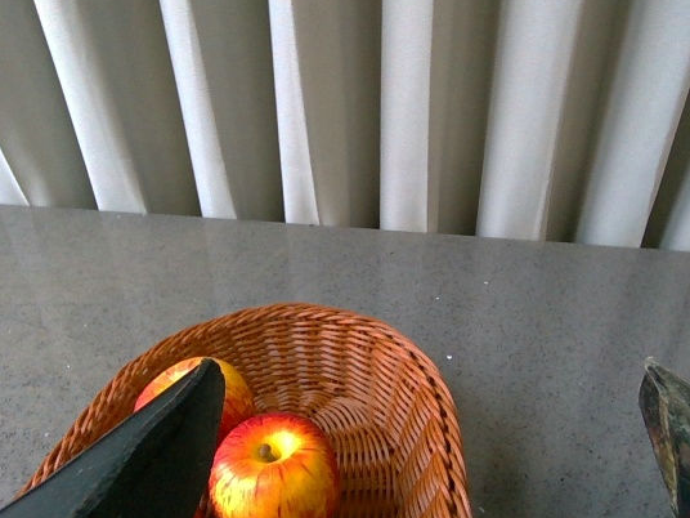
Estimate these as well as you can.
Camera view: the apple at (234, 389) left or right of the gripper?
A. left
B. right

A. left

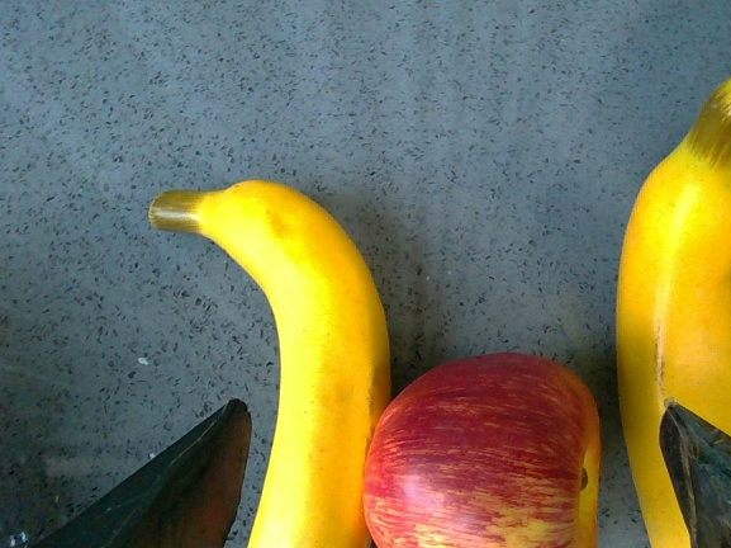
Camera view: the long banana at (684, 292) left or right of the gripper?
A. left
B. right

B. right

